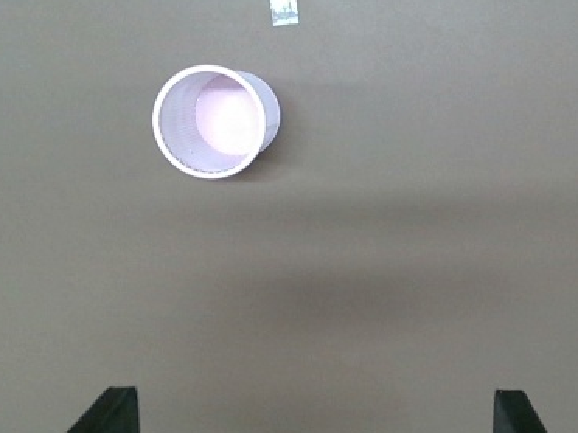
The camera is separated from the spot at (2, 157) by 616 millimeters.
Of the spot at (255, 0) and the spot at (55, 283), nearest the camera position is the spot at (255, 0).
Looking through the camera, the spot at (574, 188) is about 547 millimeters away.
Measured from the camera, the spot at (396, 95) is 550 millimeters away.
The camera is separated from the spot at (369, 342) by 609 millimeters.
In this image, the depth of the spot at (250, 171) is roughly 586 millimeters.
